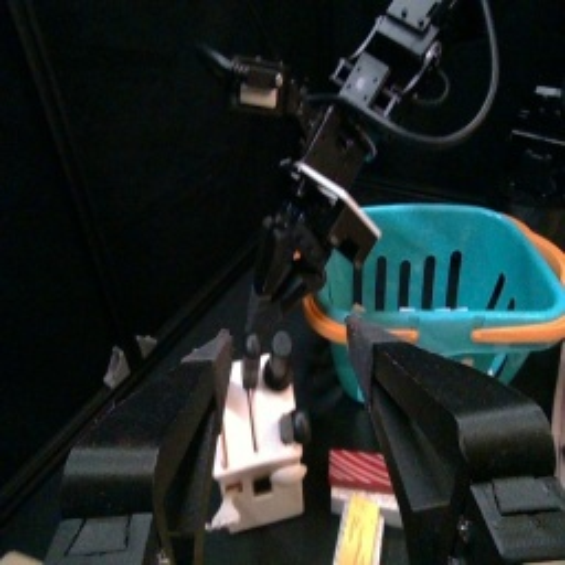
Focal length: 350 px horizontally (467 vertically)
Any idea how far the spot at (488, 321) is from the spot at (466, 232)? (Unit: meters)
0.175 m
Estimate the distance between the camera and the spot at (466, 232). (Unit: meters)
0.469 m
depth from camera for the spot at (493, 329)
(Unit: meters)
0.324 m
